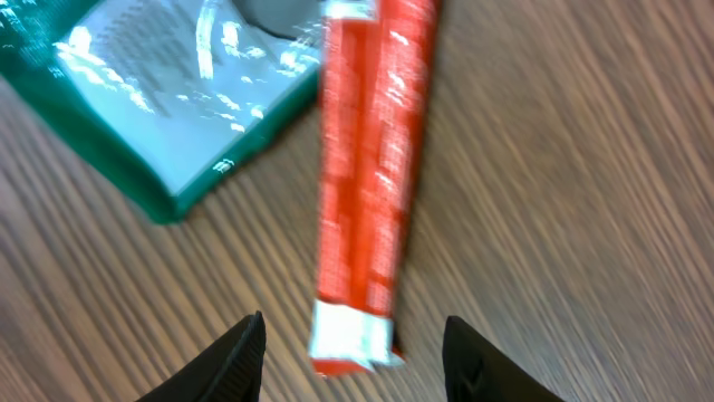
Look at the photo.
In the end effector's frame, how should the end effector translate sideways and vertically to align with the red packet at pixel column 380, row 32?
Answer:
Move the gripper 0.8 cm right and 7.2 cm up.
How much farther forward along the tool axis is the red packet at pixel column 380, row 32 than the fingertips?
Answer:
3.9 cm along the approach axis.
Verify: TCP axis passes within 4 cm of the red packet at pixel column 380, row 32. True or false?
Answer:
false
